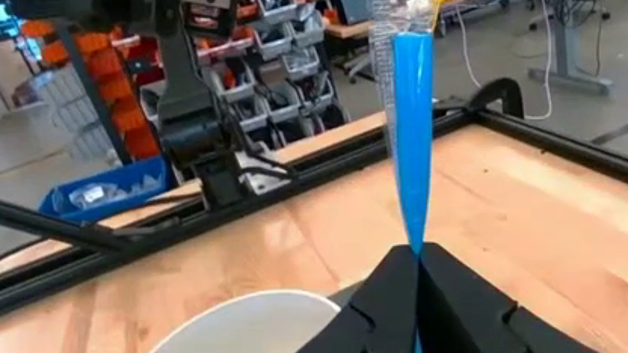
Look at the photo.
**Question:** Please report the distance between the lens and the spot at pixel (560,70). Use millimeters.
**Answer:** 2945

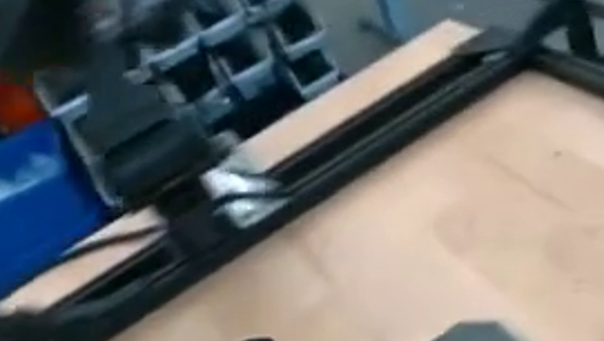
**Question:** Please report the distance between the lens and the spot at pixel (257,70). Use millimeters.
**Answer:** 2366

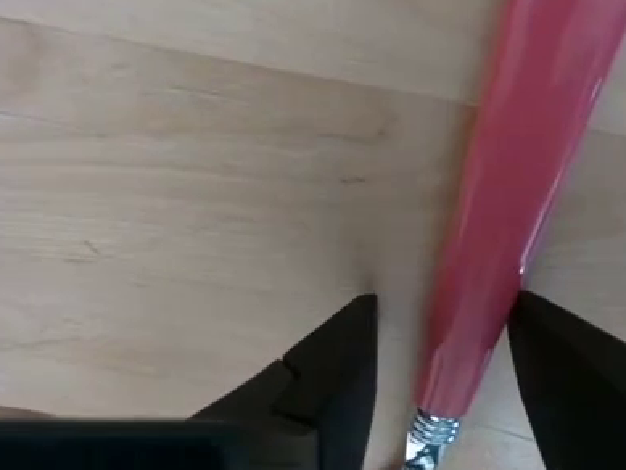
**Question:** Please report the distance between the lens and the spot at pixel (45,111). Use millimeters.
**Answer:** 104

